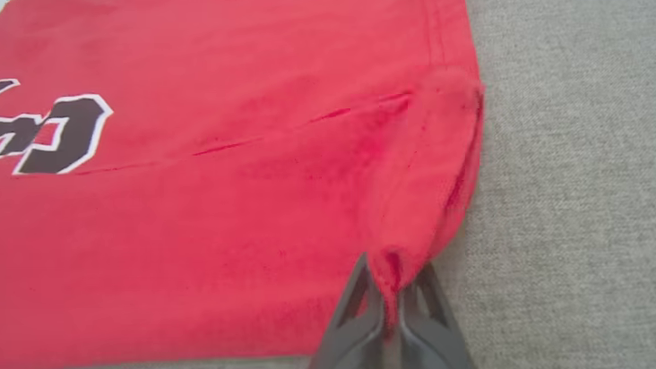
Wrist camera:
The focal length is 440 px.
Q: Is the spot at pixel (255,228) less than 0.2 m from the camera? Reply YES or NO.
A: YES
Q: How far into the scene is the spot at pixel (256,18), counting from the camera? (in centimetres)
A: Its depth is about 23.7 cm.
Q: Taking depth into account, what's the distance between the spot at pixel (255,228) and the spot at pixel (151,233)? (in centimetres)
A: Around 3.4 cm, point to point.
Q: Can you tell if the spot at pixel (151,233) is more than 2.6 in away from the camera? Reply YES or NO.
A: YES
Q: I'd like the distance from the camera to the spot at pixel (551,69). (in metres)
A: Close to 0.157 m.
